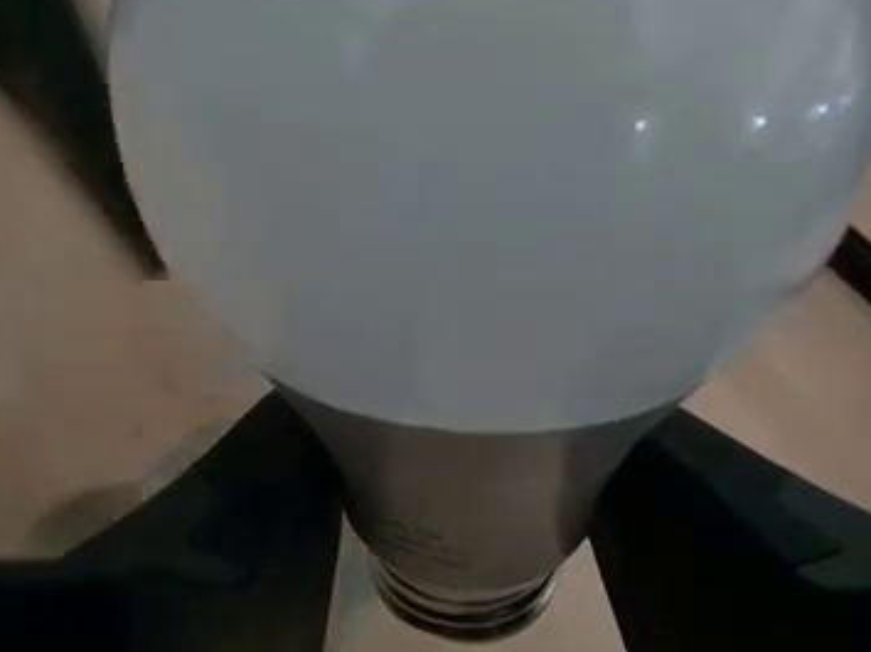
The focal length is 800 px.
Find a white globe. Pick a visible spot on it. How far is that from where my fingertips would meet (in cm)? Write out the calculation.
Where the fingertips would meet: at (461, 391), depth ≈ 10.9 cm
White globe: at (503, 129), depth ≈ 5.5 cm
Forward = object depth − fingertip depth = 5.5 − 10.9 = -5.4 cm
Right of the fingertips ≈ -0.2 cm
Down from the fingertips ≈ -2.7 cm
Distance = √(forward² + right² + down²) = √((-5.4)² + (-0.2)² + (-2.7)²) = 6.0 cm
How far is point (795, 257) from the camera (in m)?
0.062
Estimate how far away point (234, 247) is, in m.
0.063
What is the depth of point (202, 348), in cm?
25.8
